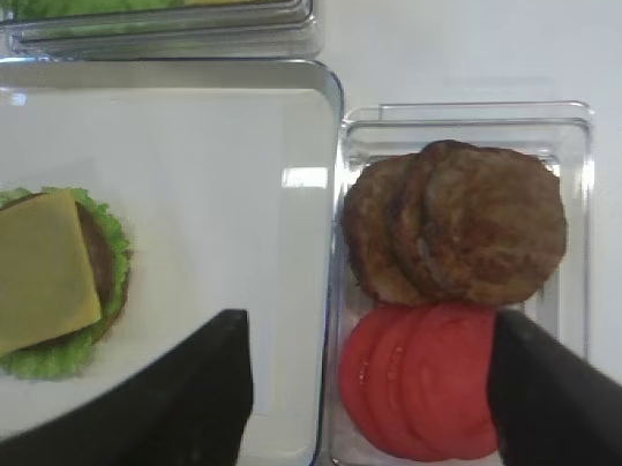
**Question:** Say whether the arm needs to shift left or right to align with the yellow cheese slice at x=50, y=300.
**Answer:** Left.

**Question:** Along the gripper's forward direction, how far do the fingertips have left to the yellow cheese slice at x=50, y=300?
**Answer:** 0.184 m.

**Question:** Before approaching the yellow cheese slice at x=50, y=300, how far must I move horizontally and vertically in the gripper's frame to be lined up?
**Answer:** Left by 0.182 m, then down by 0.085 m.

